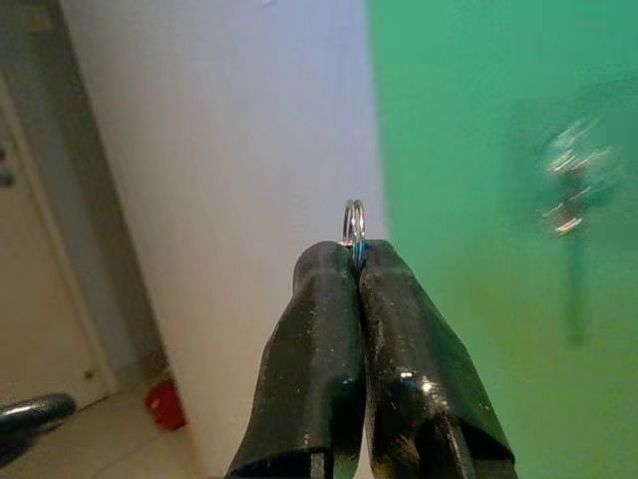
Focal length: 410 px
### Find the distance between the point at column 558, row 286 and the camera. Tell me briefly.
Approximately 14.9 cm.

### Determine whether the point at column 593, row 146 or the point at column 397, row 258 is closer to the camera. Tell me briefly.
The point at column 397, row 258, it seems.

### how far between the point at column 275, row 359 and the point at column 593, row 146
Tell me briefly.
About 12.5 cm apart.

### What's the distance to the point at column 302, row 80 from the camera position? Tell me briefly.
The depth is 24.2 cm.

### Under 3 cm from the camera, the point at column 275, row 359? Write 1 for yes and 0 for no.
0

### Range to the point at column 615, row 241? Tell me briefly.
Somewhere near 13.3 cm.

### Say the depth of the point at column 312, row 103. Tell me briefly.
24.1 cm, roughly.

